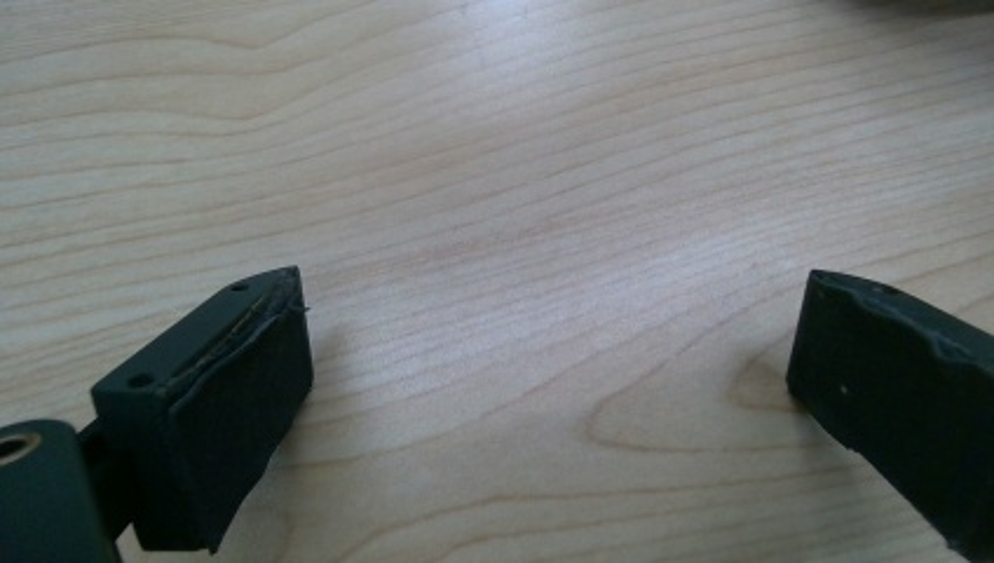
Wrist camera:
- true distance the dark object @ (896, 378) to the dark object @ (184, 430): 9 centimeters
